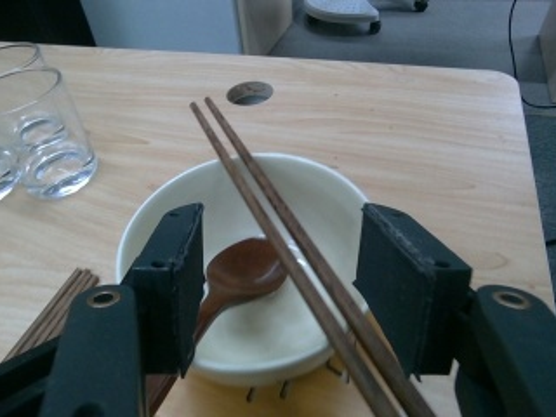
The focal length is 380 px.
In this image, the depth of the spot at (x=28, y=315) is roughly 23 centimeters.
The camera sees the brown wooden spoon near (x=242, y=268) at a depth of 20 centimeters.
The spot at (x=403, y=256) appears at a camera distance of 8 centimeters.
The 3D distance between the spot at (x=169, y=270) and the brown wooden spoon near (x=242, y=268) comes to 13 centimeters.
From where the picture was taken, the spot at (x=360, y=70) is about 41 centimeters away.
